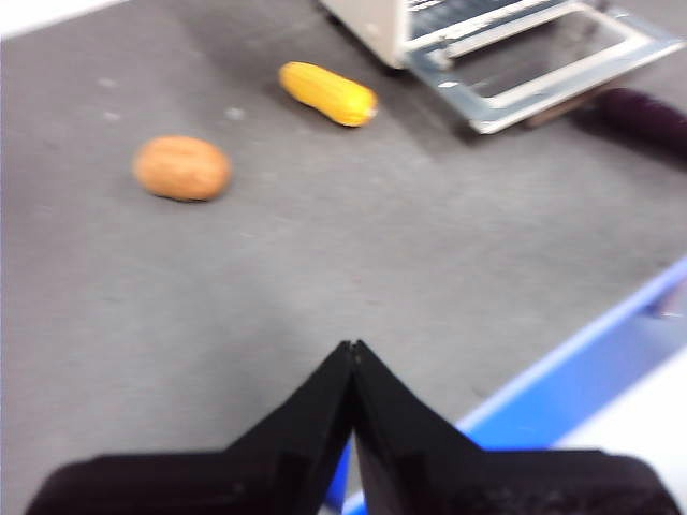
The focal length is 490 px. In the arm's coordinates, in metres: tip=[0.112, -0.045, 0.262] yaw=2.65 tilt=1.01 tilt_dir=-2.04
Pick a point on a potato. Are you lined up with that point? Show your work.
Potato: pixel (184, 167)
Going straight down, the gripper lands: below the picture
Error right in the picture ≈ -0.166 m
Error up in the picture ≈ 0.298 m
Picture right, in the arm's axes = (cos(yaw), sin(yaw)) = (cos(2.65), sin(2.65)) = (-0.882, 0.472)
Picture up, in the arm's axes = (-sin(yaw), cos(yaw)) = (-0.472, -0.882)
Move = error right · picture right + error up · picture up = -0.166 · (-0.882, 0.472) + 0.298 · (-0.472, -0.882) = (0.006, -0.341) m
New position = tip + move = (0.112, -0.045) + (0.006, -0.341) = (0.118, -0.386) m
Length of the move = √(0.006² + (-0.341)²) = 0.341 m
Lined up (within 0.02 m)? 0.341 ≥ 0.02, so no
